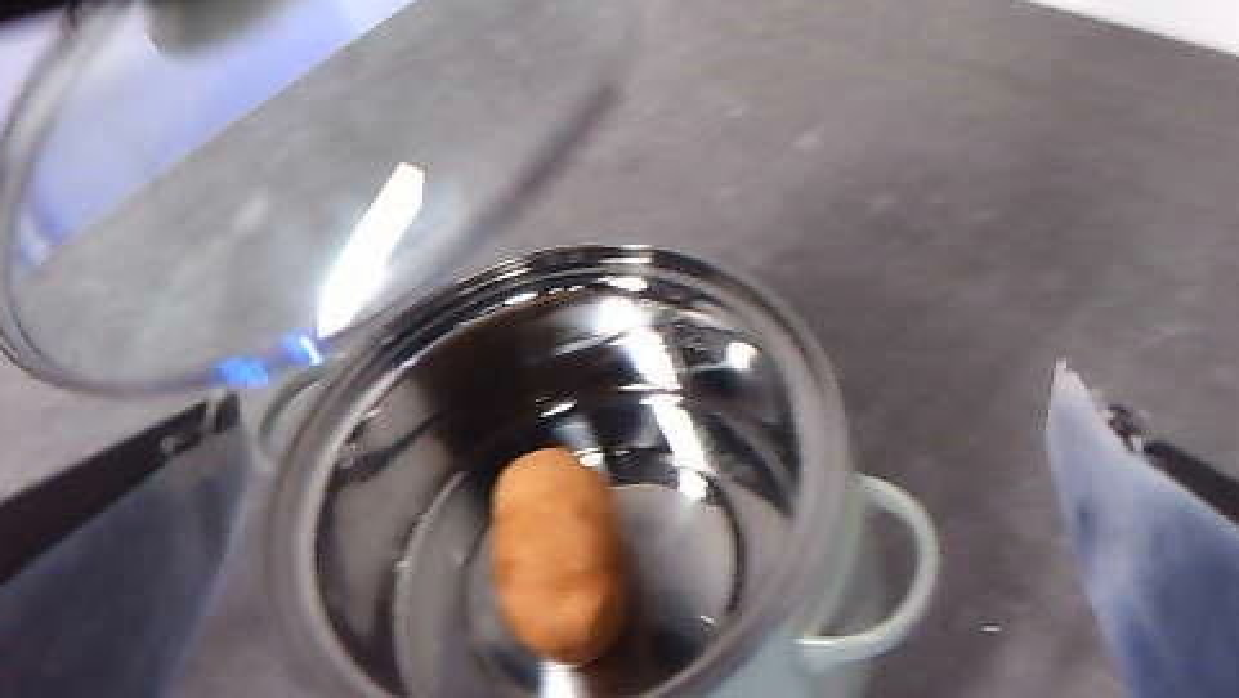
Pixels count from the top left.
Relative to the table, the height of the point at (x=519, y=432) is 6.0 centimeters.
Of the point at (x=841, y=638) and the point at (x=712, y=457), the point at (x=841, y=638) is higher.
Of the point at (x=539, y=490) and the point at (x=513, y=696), the point at (x=513, y=696) is lower.
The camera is 50.7 centimeters above the table.
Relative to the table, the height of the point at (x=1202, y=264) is 0.0 centimeters.
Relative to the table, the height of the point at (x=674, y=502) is 2.2 centimeters.
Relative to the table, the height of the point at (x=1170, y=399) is 0.0 centimeters.
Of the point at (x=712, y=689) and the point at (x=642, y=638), the point at (x=642, y=638) is lower.
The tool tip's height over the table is 39.9 centimeters.
